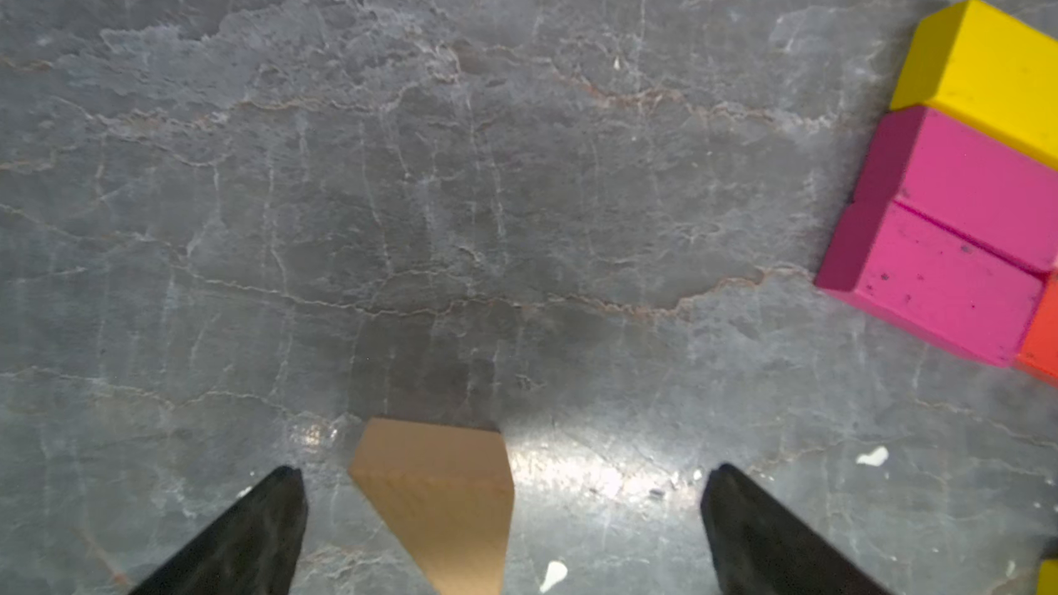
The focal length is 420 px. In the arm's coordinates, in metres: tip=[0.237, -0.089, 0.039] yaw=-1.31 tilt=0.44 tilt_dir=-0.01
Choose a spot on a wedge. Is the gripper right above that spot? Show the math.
Wedge: at (441, 507)
Going straight down, the gripper lands at: (489, 427)
Offset right in the picture ≈ -0.013 m
Offset up in the picture ≈ -0.008 m
Picture right, in the arm's axes = (cos(yaw), sin(yaw)) = (cos(-1.31), sin(-1.31)) = (0.258, -0.966)
Picture up, in the arm's axes = (-sin(yaw), cos(yaw)) = (0.966, 0.258)
Move = offset right × picture right + offset up × picture up = -0.013 × (0.258, -0.966) + (-0.008) × (0.966, 0.258) = (-0.011, 0.010) m
New position = tip + move = (0.237, -0.089) + (-0.011, 0.010) = (0.226, -0.079) m
Distance to move = √((-0.011)² + 0.010²) = 0.015 m
Lined up (within 0.02 m)? 0.015 < 0.02, so yes
